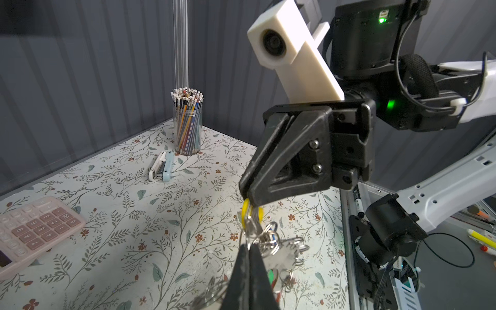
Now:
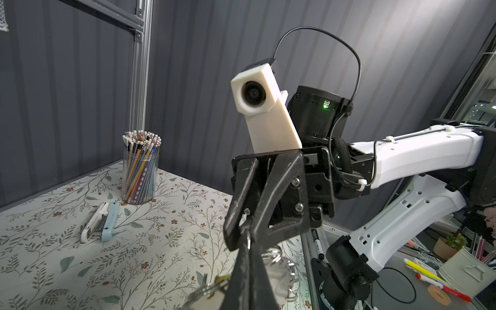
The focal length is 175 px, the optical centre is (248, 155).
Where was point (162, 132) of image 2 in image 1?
[204, 89]
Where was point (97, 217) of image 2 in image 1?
[158, 163]
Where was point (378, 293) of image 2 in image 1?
[425, 254]
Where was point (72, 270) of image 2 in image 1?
[145, 199]
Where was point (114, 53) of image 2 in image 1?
[156, 10]
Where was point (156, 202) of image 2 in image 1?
[202, 154]
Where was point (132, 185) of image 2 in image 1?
[182, 138]
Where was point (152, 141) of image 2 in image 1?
[195, 97]
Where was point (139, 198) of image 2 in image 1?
[188, 150]
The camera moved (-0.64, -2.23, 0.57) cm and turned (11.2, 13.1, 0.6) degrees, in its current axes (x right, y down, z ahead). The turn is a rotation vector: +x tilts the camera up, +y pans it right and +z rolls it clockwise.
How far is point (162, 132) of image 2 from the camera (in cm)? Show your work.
Same point in image 1: (204, 89)
Lens distortion: small
Without the rotation = (204, 89) rotated by (-11.2, -13.1, -0.6) degrees = (161, 123)
Shift in y = 123 - 132 = -9 px, too small to triangulate
Depth: about 70.7 cm
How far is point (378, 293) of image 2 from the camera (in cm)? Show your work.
Same point in image 1: (425, 254)
Lens distortion: small, but non-square pixels can throw off triangulation
Depth: about 47.0 cm
